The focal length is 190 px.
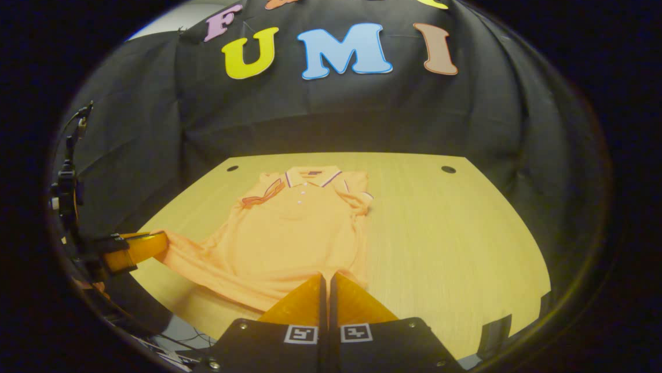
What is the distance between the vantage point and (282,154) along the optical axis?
80.0 centimetres

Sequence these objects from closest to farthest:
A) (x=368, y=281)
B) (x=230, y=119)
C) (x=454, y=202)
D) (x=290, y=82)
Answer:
(x=368, y=281), (x=454, y=202), (x=290, y=82), (x=230, y=119)

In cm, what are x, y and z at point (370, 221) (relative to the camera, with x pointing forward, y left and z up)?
(37.4, -8.4, -8.3)

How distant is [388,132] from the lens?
0.66 metres

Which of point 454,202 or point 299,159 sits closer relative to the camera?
point 454,202

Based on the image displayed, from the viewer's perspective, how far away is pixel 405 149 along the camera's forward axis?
679mm

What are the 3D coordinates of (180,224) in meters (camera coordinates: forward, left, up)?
(0.399, 0.446, -0.121)

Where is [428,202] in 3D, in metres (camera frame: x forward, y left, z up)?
(0.406, -0.239, -0.040)

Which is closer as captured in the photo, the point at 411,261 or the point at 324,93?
the point at 411,261

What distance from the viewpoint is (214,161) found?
0.89 m

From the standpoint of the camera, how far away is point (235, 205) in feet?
1.44

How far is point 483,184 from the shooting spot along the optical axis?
436 mm

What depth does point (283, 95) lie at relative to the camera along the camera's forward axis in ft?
2.15

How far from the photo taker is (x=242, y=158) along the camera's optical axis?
0.82m

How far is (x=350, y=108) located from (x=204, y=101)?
2.511ft

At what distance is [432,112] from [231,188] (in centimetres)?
79.1

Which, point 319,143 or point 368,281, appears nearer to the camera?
point 368,281

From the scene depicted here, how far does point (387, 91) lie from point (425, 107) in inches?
6.29

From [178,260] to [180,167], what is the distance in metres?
0.95

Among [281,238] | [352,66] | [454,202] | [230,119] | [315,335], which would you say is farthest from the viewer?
[230,119]

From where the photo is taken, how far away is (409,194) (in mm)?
445

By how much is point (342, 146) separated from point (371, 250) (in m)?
0.53

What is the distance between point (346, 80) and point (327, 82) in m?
0.07
